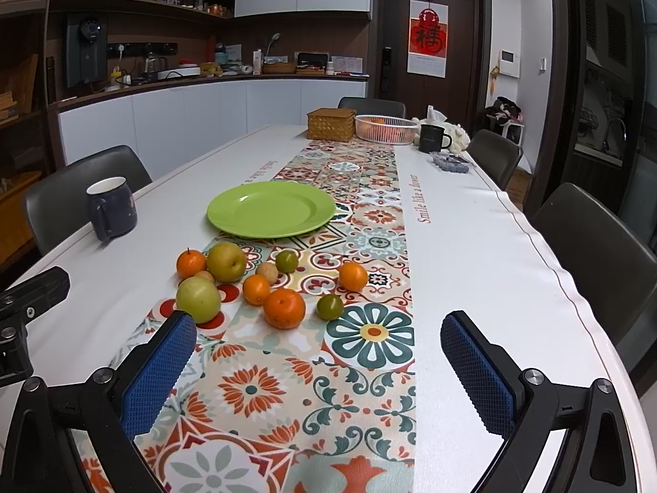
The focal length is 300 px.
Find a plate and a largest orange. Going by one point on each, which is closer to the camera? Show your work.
Plate: at (272, 209), depth ≈ 53.0 cm
Largest orange: at (285, 307), depth ≈ 28.0 cm
Compare the depths: 28.0 < 53.0
Answer: largest orange
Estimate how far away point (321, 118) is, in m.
1.04
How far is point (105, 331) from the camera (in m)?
0.26
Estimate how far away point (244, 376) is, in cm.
23.8
